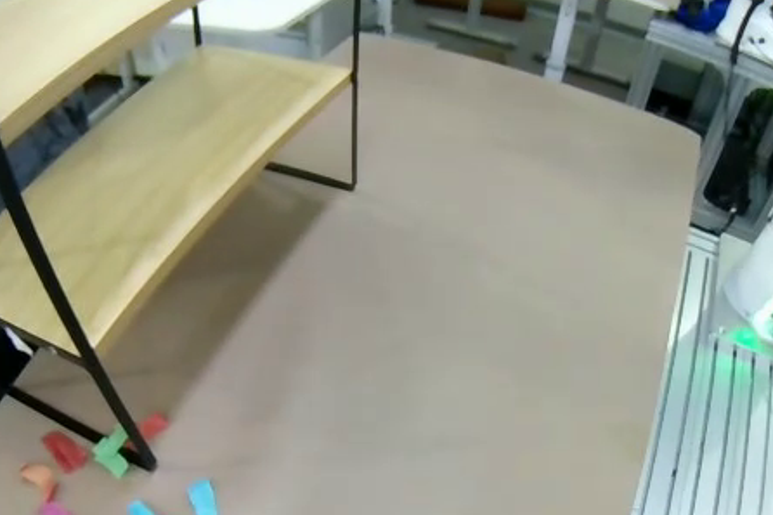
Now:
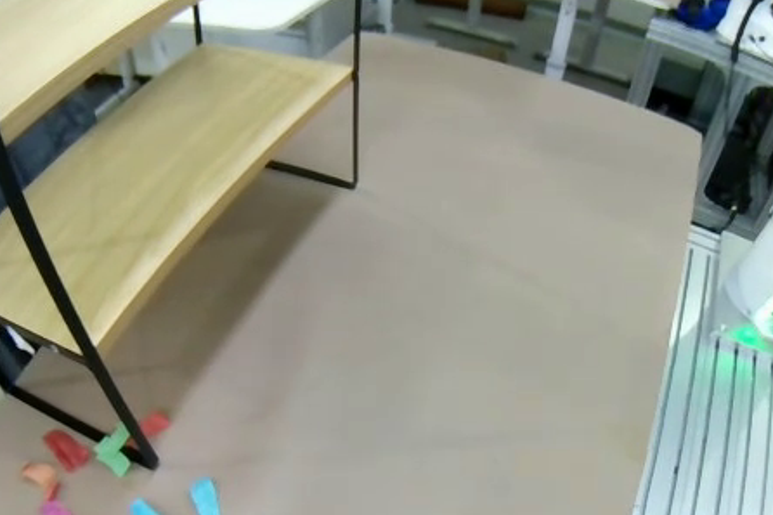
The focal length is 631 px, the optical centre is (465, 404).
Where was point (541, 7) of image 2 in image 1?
[540, 9]
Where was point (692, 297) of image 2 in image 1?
[690, 299]
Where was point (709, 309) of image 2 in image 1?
[708, 311]
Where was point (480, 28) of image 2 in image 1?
[480, 29]
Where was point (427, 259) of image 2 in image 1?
[425, 261]
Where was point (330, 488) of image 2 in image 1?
[328, 490]
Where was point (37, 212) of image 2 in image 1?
[35, 214]
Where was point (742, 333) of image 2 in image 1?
[741, 335]
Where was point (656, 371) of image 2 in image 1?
[654, 374]
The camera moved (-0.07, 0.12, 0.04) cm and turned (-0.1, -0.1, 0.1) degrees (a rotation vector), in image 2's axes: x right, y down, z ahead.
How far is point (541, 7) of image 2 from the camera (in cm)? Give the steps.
Match in image 1: (540, 9)
Lens distortion: too large to triangulate
Estimated depth ≈ 277.3 cm
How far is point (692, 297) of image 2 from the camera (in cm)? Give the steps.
Match in image 1: (690, 299)
Lens distortion: too large to triangulate
Estimated depth ≈ 89.2 cm
